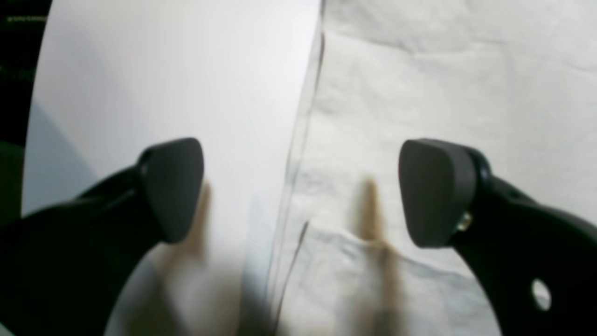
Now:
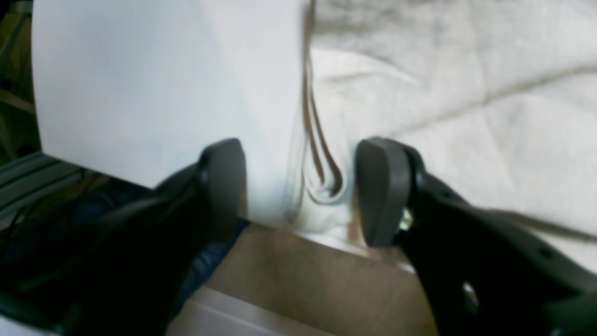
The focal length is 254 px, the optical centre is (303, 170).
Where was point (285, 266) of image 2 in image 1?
out of view
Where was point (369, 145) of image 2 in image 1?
on the gripper
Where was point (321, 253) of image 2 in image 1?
out of view
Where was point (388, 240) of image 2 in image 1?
on the gripper
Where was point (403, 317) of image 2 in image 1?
out of view
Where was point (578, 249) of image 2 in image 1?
out of view
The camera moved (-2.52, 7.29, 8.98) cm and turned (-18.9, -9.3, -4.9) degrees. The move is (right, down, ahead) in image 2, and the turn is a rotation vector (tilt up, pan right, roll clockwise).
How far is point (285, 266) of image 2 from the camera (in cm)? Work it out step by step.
Match in image 1: out of view, so can't triangulate
Depth by eye ≈ 108.6 cm
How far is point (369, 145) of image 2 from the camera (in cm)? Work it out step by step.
Match in image 1: it moves with the camera, so can't triangulate
Depth by eye ≈ 9.2 cm
